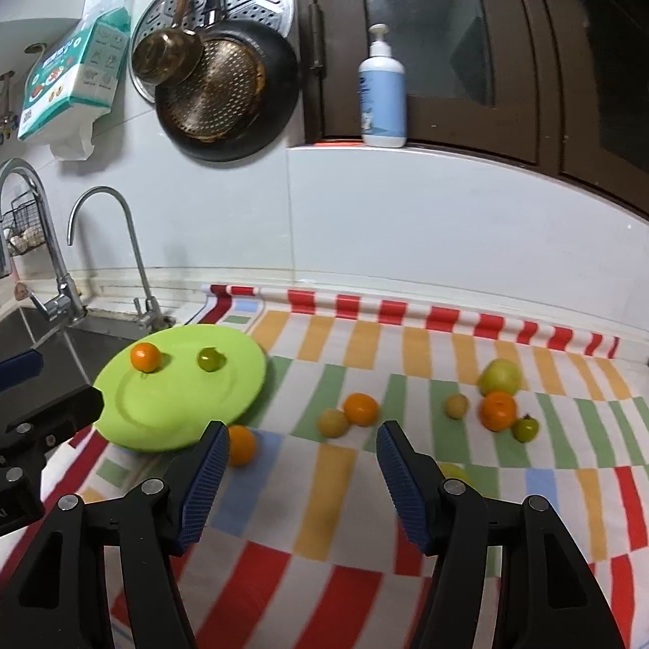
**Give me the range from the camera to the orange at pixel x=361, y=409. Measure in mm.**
279 mm.

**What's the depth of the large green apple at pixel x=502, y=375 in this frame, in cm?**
27.8 cm.

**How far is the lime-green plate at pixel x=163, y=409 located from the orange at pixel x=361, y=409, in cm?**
20.8 cm.

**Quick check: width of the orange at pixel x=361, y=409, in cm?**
3.4 cm.

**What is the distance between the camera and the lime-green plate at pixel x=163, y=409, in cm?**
30.7 cm.

